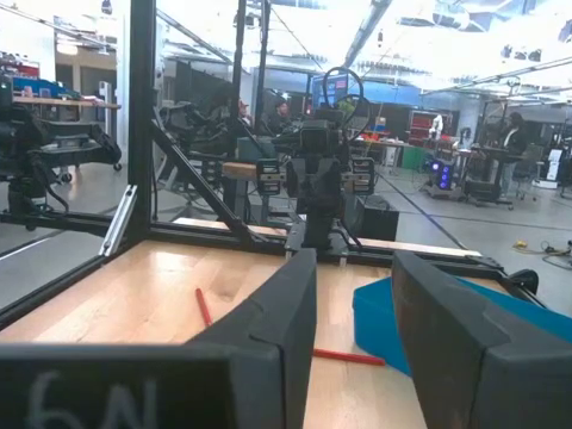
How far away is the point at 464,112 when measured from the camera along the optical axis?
15.548ft

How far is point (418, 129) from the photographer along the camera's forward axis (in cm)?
483.1

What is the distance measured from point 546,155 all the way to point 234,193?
4415 mm

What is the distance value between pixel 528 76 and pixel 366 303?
5.26 metres

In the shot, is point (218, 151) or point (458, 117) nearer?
point (218, 151)

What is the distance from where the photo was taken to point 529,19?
4.30 metres

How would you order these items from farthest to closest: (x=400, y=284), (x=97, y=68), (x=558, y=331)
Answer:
(x=97, y=68) → (x=558, y=331) → (x=400, y=284)

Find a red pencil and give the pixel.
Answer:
(201, 305)

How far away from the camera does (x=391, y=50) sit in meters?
4.59

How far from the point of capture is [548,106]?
4521 mm

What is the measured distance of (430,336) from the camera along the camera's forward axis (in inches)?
3.04

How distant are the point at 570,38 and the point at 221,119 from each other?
4.44 meters

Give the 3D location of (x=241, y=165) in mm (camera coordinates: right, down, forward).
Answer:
(-240, -272, 2157)

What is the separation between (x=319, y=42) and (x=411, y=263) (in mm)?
4845

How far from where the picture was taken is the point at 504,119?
467.2cm

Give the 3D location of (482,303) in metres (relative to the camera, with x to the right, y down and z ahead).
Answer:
(0.038, 0.017, 0.072)

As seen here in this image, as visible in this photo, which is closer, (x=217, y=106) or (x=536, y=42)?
(x=217, y=106)

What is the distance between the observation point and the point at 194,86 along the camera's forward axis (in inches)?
95.85
